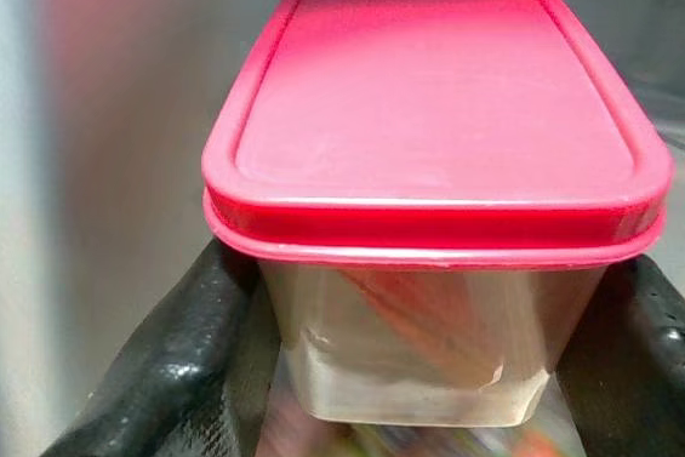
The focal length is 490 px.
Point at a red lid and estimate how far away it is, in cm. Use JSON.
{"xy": [420, 116], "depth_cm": 7.5}
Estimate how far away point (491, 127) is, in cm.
7.2
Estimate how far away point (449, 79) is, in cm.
8.4
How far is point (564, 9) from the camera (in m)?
0.103
